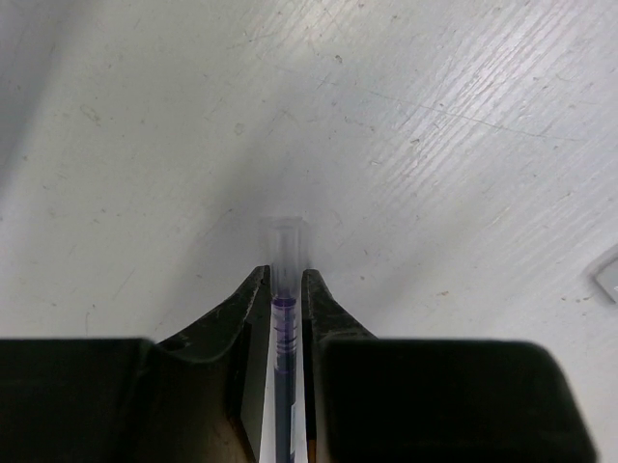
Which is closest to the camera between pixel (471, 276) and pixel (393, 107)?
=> pixel (393, 107)
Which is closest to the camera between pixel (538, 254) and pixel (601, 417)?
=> pixel (538, 254)
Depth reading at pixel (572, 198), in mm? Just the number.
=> 138
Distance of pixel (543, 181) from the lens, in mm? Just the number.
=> 136
